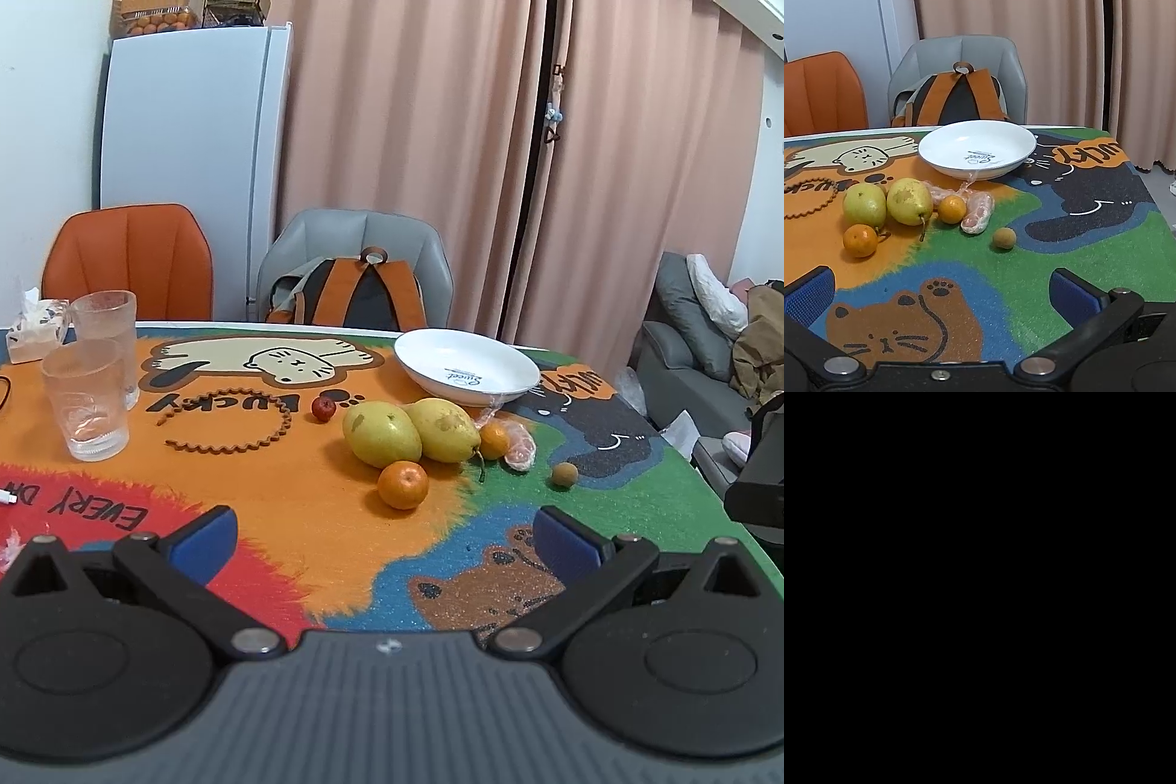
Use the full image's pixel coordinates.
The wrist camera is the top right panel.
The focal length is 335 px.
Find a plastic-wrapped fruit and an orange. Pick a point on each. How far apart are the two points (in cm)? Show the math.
Plastic-wrapped fruit: at (977, 218), depth ≈ 42.7 cm
Orange: at (860, 239), depth ≈ 39.8 cm
Offset in the image plane ≈ 14.7 cm
Depth offset = 42.7 - 39.8 = 2.9 cm
Distance = √(offset in the image plane² + depth offset²) = √(14.7² + 2.9²) = 15.0 cm
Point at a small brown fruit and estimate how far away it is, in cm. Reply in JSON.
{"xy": [1004, 239], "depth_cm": 39.2}
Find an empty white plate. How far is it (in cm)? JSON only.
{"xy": [976, 151], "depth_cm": 62.1}
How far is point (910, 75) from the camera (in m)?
1.098
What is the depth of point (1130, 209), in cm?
42.9
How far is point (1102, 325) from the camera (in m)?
0.069
